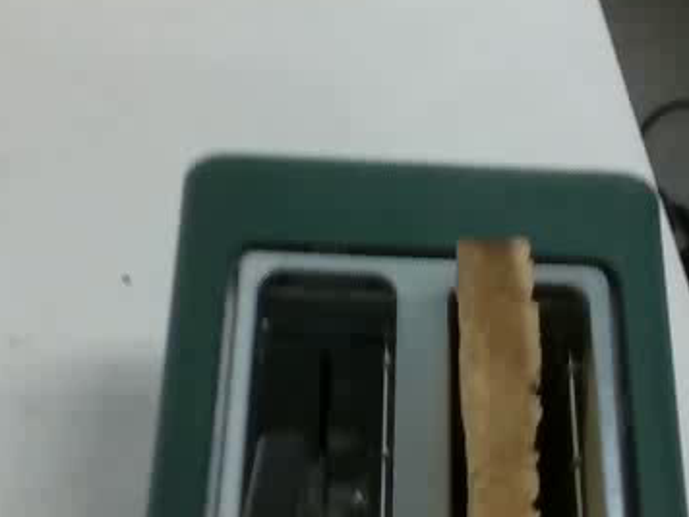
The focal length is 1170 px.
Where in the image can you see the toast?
(494,432)

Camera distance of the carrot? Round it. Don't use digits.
not visible

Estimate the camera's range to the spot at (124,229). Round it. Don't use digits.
twenty inches

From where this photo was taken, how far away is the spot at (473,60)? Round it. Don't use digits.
twenty-two inches

